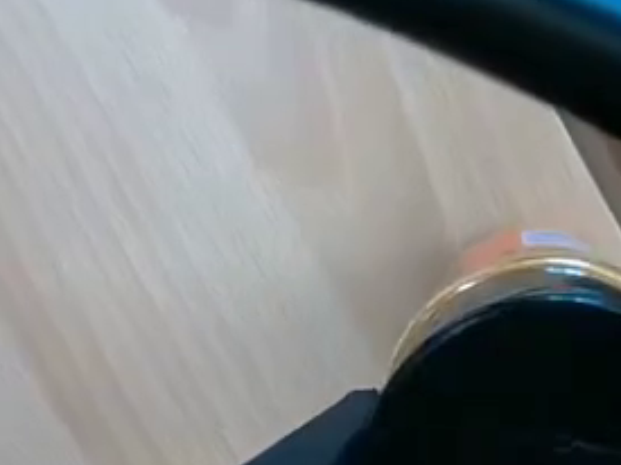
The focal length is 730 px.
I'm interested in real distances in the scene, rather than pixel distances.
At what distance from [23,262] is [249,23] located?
0.088 m

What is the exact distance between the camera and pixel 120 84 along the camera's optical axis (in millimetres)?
205

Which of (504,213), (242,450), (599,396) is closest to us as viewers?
(599,396)

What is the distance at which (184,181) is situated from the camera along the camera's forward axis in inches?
8.02

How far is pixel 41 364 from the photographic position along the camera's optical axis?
0.218 m

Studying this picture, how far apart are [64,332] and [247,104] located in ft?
0.262

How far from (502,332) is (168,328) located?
14.2 centimetres

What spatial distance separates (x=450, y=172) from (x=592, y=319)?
0.371 ft

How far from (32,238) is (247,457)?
81 millimetres

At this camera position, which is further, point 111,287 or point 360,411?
point 111,287

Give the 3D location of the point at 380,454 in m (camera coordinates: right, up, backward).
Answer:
(0.008, -0.026, -0.085)

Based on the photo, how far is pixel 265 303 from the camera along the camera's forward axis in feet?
0.663

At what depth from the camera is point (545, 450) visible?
8.0 cm

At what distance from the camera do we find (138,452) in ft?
0.702

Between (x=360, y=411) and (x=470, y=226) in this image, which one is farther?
(x=470, y=226)

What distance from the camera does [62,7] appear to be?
207 mm

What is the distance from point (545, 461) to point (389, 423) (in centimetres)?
1.9

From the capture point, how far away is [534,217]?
0.602ft

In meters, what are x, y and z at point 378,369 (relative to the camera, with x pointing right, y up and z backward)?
(0.019, -0.037, -0.197)

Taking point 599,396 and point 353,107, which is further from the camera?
point 353,107

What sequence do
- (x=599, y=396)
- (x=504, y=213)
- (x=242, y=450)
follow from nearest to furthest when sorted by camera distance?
(x=599, y=396)
(x=504, y=213)
(x=242, y=450)

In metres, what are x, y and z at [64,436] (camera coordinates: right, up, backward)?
(-0.066, -0.057, -0.218)

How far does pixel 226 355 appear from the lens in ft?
0.675
